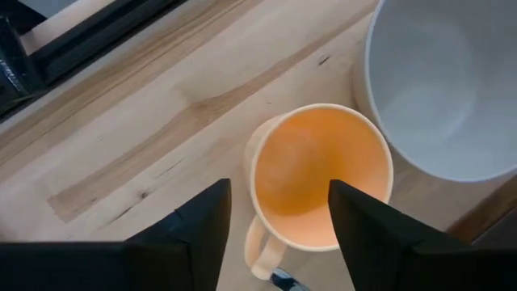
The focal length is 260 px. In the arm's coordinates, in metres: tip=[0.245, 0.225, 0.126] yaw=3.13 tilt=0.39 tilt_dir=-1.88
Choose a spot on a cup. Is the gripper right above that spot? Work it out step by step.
Cup: pixel (311, 142)
Going straight down, the gripper lands at: (255, 172)
Offset right in the image ~ 0.049 m
Offset up in the image ~ 0.027 m
Image right, in the arm's axes = (cos(yaw), sin(yaw)) = (cos(3.13), sin(3.13)) = (-1.000, 0.012)
Image up, in the arm's axes = (-sin(yaw), cos(yaw)) = (-0.012, -1.000)
Move = offset right * image right + offset up * image up = 0.049 * (-1.000, 0.012) + 0.027 * (-0.012, -1.000) = (-0.049, -0.026) m
Goal = tip + move = (0.245, 0.225) + (-0.049, -0.026) = (0.196, 0.199) m
Length of the move = sqrt((-0.049)**2 + (-0.026)**2) = 0.055 m
Lined up (within 0.02 m)? 0.055 >= 0.02, so no
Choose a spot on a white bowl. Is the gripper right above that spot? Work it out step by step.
White bowl: pixel (435, 76)
Going straight down, the gripper lands at: (255, 172)
Offset right in the image ~ 0.176 m
Offset up in the image ~ 0.091 m
Image right, in the arm's axes = (cos(yaw), sin(yaw)) = (cos(3.13), sin(3.13)) = (-1.000, 0.012)
Image up, in the arm's axes = (-sin(yaw), cos(yaw)) = (-0.012, -1.000)
Move = offset right * image right + offset up * image up = 0.176 * (-1.000, 0.012) + 0.091 * (-0.012, -1.000) = (-0.177, -0.089) m
Goal = tip + move = (0.245, 0.225) + (-0.177, -0.089) = (0.068, 0.136) m
Length of the move = sqrt((-0.177)**2 + (-0.089)**2) = 0.198 m
Lined up (within 0.02 m)? 0.198 >= 0.02, so no
